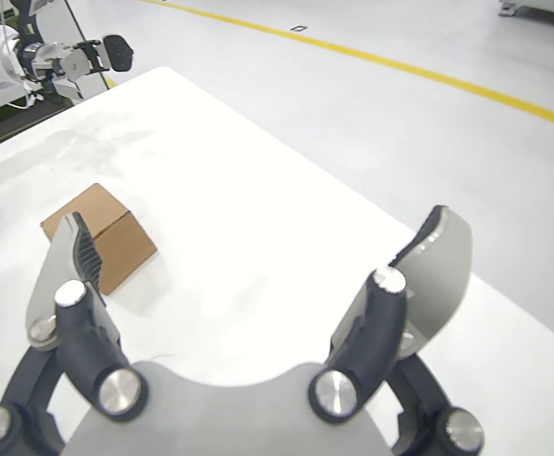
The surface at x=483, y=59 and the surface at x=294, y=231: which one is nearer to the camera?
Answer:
The surface at x=294, y=231.
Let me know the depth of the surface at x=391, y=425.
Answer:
242 mm.
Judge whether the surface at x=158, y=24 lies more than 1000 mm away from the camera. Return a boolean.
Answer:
True
